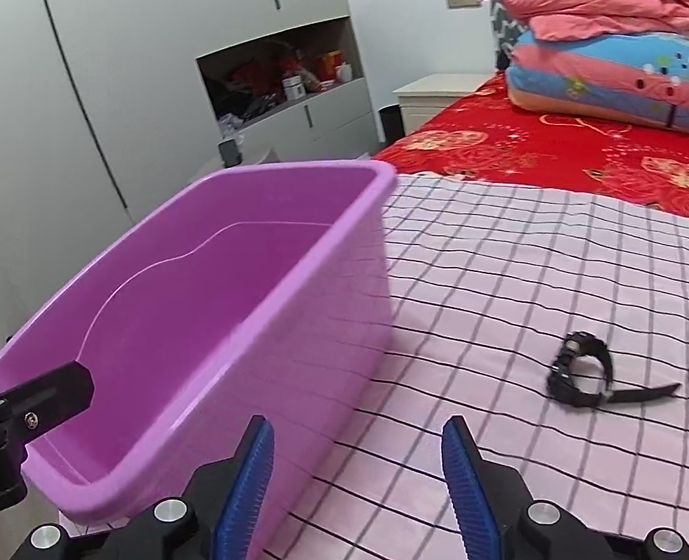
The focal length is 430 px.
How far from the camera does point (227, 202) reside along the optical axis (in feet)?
1.595

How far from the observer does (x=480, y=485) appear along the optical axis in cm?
8.6

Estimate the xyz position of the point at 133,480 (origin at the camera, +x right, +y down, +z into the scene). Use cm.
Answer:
(-9.6, 8.7, 16.1)

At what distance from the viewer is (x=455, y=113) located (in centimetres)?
119.2

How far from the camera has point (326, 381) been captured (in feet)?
1.093

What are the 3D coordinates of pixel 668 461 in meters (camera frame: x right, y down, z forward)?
(0.272, 0.143, 0.261)

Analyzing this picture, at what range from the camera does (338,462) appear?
34.7 cm

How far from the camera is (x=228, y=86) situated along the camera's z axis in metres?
1.985

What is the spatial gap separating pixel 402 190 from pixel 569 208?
298 mm

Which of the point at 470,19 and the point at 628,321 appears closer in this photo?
the point at 628,321

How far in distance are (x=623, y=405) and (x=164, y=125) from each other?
5.419ft

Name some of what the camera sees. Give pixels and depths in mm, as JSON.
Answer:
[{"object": "purple tub", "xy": [285, 301], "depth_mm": 242}, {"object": "black wristwatch", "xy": [581, 369], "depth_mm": 366}]

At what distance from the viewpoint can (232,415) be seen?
0.230m

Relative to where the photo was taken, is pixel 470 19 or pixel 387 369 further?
pixel 470 19

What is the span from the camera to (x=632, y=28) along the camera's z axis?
2.495 ft

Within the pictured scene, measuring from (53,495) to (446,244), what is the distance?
1.763 ft

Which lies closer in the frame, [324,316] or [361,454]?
[324,316]

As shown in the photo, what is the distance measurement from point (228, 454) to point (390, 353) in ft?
0.786
